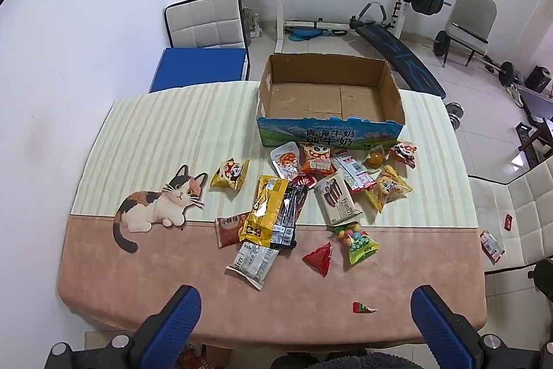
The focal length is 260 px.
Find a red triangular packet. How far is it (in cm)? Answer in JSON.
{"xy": [319, 259], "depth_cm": 50.8}
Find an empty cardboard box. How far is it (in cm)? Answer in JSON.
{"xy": [376, 74], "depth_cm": 62.1}
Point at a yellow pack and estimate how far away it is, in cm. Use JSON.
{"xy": [264, 210], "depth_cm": 52.6}
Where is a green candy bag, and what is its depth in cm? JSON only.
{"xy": [358, 243], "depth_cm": 50.1}
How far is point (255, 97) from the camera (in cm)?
65.3
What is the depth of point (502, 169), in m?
1.41
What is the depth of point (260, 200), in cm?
53.4
